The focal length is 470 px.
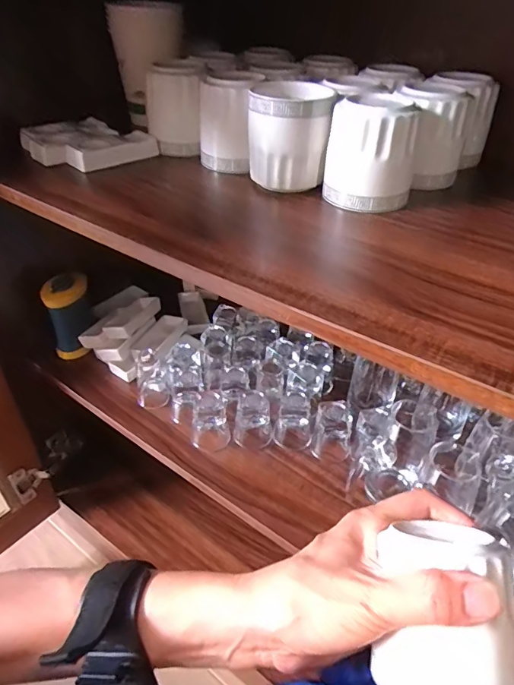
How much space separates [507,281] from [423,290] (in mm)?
51

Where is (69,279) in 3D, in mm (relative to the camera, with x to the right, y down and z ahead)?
(-209, -70, 519)

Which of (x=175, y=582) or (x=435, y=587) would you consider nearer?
(x=435, y=587)

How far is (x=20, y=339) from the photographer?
0.692 m

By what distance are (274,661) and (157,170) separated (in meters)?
0.381

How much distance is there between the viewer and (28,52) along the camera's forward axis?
1.764ft

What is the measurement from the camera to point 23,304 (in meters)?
0.651

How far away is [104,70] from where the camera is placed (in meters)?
0.657

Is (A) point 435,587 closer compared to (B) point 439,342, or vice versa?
(A) point 435,587

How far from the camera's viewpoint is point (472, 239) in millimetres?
311

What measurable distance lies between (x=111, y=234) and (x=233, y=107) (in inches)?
5.92

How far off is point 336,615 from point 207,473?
9.83 inches

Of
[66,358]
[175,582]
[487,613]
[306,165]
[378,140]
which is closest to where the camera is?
[487,613]

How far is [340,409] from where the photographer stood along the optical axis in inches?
16.92

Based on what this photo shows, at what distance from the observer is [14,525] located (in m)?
0.628

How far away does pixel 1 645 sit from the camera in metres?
0.247

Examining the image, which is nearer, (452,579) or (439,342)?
(452,579)

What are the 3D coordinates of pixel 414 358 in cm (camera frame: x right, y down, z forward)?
(7.2, 0.7, 21.3)

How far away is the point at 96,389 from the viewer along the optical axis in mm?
523

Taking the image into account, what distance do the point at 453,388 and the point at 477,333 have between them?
0.038m

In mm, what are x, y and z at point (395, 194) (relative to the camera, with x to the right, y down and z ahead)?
(100, -107, 335)

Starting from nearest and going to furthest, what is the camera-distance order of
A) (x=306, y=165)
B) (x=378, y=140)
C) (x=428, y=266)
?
1. (x=428, y=266)
2. (x=378, y=140)
3. (x=306, y=165)

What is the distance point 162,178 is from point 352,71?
21.7 cm
